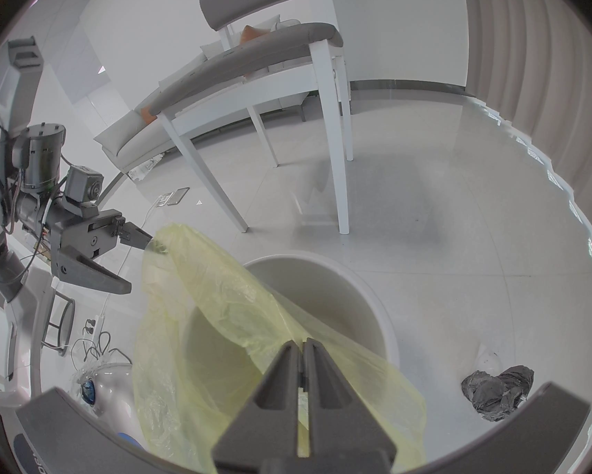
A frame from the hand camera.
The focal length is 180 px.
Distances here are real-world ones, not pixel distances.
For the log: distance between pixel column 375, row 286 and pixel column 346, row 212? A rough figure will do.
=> Approximately 185 millimeters.
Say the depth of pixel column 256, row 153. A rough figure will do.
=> Depth: 968 millimeters.
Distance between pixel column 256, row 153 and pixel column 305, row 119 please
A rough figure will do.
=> It comes to 442 millimeters.
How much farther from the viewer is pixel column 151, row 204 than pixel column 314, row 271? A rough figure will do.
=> I'd say 872 millimeters.
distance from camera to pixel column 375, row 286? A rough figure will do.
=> It's about 377 millimeters away.
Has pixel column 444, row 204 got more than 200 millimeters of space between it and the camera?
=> yes
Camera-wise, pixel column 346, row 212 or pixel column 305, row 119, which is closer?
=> The closer one is pixel column 346, row 212.
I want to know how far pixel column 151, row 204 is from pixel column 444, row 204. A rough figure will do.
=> Just about 1625 millimeters.
